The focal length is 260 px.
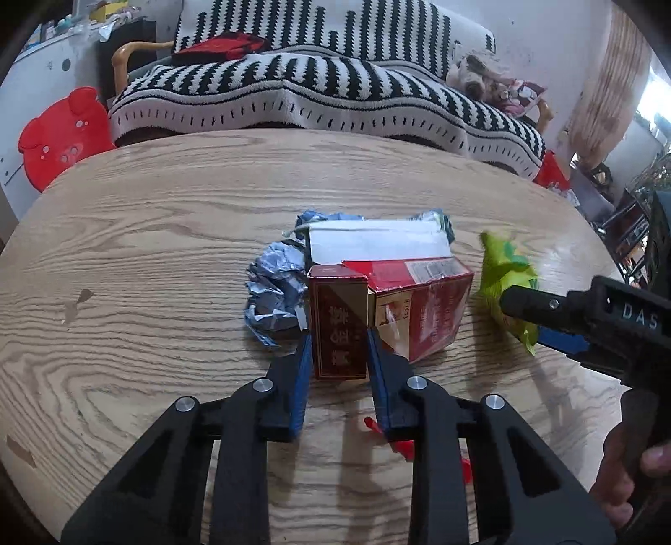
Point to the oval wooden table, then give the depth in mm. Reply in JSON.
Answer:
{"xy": [147, 252], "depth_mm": 173}

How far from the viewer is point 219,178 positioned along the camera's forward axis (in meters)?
0.239

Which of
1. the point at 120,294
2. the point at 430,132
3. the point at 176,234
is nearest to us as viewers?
the point at 120,294

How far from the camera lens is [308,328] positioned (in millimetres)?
126

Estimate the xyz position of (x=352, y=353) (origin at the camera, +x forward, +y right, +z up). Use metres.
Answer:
(0.120, 0.008, -0.039)

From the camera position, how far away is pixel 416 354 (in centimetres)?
14.0

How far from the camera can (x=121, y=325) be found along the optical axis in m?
0.133

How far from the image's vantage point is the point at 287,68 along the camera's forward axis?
556mm

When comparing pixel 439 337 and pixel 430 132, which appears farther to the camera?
pixel 430 132

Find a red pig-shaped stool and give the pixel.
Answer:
[63,134]

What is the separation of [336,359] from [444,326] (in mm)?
69

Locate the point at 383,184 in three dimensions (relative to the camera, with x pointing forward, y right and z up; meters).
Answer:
(0.271, 0.052, 0.096)

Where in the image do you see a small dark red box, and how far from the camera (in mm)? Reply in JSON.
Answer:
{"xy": [339, 325], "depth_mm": 117}

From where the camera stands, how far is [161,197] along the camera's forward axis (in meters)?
0.213

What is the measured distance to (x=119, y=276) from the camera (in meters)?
0.154

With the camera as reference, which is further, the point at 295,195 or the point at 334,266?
the point at 295,195

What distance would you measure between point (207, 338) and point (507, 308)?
0.187 metres

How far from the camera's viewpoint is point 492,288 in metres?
0.159

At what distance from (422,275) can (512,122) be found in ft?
3.291

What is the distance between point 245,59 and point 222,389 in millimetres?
901
